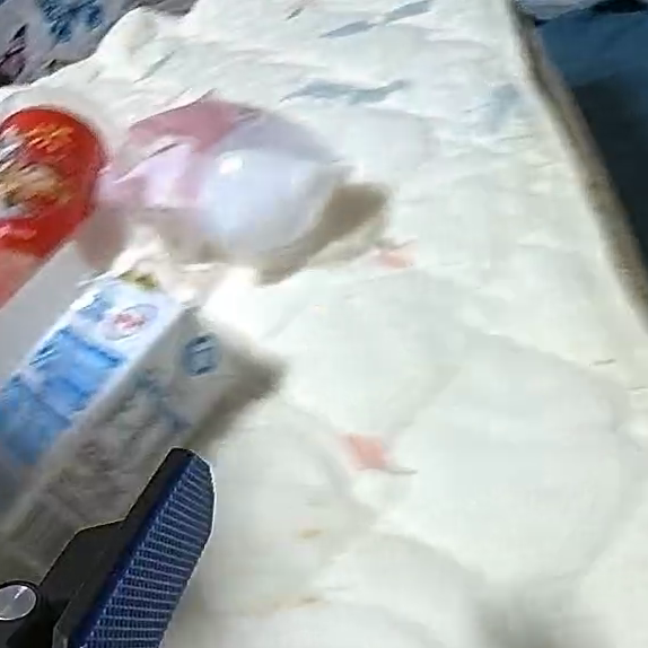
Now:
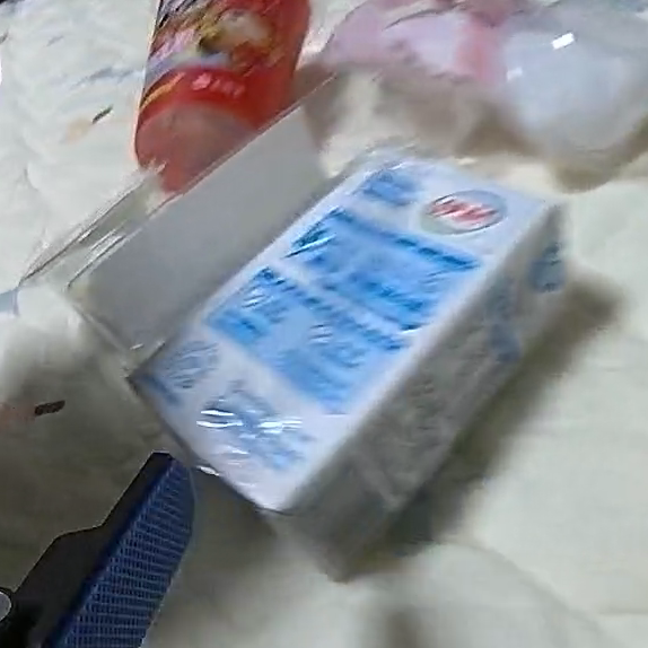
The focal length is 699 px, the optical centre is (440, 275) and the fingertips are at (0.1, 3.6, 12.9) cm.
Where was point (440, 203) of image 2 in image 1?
[118, 316]
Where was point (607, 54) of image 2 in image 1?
[285, 164]
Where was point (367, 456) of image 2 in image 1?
[54, 500]
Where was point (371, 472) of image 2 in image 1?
[63, 511]
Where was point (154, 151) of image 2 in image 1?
out of view
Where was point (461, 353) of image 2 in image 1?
[119, 425]
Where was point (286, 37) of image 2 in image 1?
[77, 180]
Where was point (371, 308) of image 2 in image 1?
[63, 398]
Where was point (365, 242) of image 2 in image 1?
[72, 350]
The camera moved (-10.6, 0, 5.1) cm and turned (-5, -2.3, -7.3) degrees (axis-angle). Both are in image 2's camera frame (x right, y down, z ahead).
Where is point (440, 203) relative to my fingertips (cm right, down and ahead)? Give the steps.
Match in image 1: (118, 316)
Lens distortion: too large to triangulate
Depth ≈ 18.6 cm
Right of the camera = (x − centre x) × depth / focal length = (440 − 440) × 18.6 / 699 = 0.0 cm
Down from the camera = (y − centre y) × depth / focal length = (203 − 275) × 18.6 / 699 = -1.9 cm
Offset = (right, down, depth) − fingertips = (0.0, -1.9, 18.6) − (0.1, 3.6, 12.9) = (-0.1, -5.5, 5.7) cm
Would closing now pinch that exact spot? no
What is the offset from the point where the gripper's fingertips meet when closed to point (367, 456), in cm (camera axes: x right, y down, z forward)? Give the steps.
Match in image 1: (54, 500)
Lens distortion: too large to triangulate
Depth ≈ 14.5 cm
Right of the camera ≈ -1.6 cm
Down from the camera ≈ 3.9 cm
Offset = (right, down, depth) − fingertips = (-1.6, 3.9, 14.5) − (0.1, 3.6, 12.9) = (-1.7, 0.3, 1.6) cm
Would closing now pinch that exact spot? maybe
